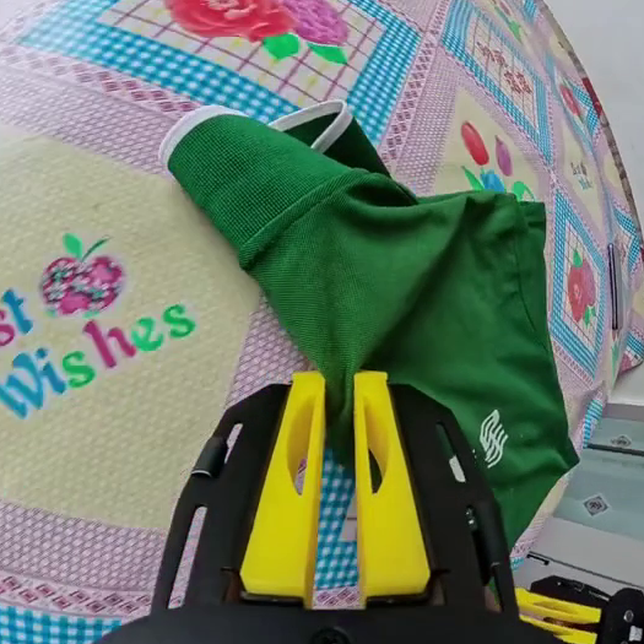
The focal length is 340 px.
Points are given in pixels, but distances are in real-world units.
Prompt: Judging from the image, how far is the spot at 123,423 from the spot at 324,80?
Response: The spot at 324,80 lies at a distance from the spot at 123,423 of about 172 millimeters.

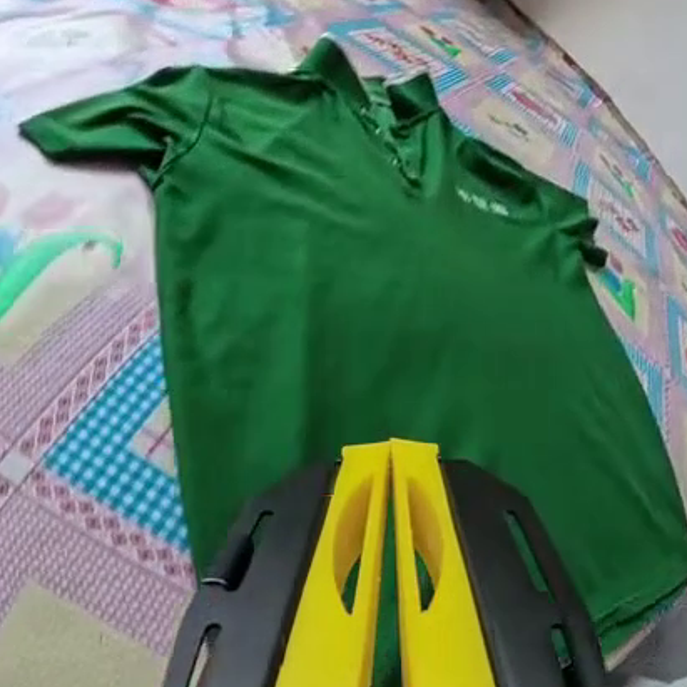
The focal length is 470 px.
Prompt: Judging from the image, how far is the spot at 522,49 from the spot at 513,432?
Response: The spot at 513,432 lies at a distance from the spot at 522,49 of about 1414 millimeters.

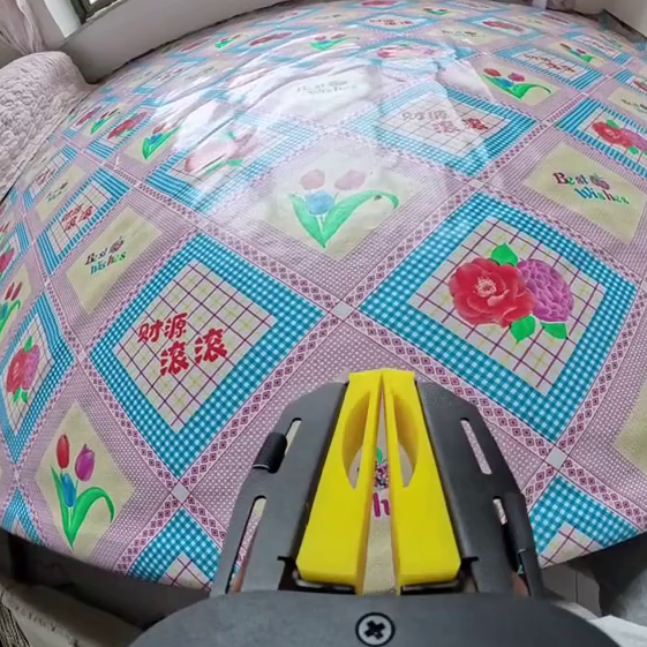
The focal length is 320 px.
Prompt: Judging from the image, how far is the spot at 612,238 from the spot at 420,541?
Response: The spot at 420,541 lies at a distance from the spot at 612,238 of about 436 millimeters.

